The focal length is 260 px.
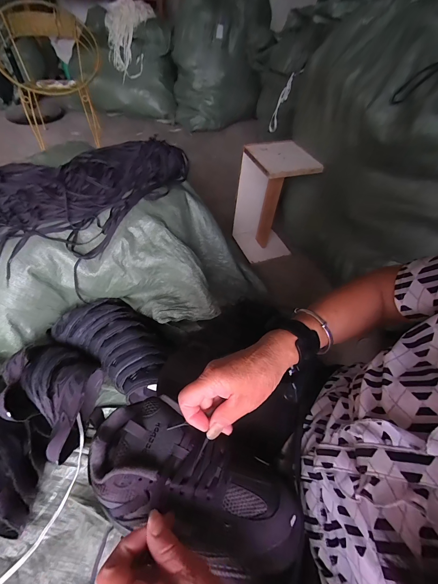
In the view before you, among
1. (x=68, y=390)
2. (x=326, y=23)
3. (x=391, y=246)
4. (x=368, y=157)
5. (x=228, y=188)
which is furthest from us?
(x=228, y=188)

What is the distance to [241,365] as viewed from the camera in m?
0.276

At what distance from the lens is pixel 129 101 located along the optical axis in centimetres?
216.4

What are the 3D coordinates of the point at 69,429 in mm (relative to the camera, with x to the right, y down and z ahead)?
(-303, 280, 523)

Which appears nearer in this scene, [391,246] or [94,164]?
[94,164]

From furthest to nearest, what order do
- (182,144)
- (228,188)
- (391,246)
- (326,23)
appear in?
(182,144) → (228,188) → (326,23) → (391,246)

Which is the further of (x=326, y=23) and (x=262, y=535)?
(x=326, y=23)

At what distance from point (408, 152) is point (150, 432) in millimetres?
809

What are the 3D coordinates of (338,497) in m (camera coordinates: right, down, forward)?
(0.115, 0.198, 0.247)

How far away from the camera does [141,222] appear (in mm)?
717

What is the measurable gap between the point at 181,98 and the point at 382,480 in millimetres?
2779

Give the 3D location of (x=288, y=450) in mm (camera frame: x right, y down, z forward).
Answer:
(97, 220, 358)

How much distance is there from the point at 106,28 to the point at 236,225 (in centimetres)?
204.9

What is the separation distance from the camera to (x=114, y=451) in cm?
31.0

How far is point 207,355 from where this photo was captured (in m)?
0.700

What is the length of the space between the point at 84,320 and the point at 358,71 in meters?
1.058

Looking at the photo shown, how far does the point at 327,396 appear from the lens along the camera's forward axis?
0.359m

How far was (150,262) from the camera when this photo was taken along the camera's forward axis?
2.332 feet

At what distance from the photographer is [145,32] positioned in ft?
6.268

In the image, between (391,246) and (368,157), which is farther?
(391,246)

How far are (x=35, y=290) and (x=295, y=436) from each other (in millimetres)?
709

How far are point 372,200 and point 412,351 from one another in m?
0.678

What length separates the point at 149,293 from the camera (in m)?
0.845
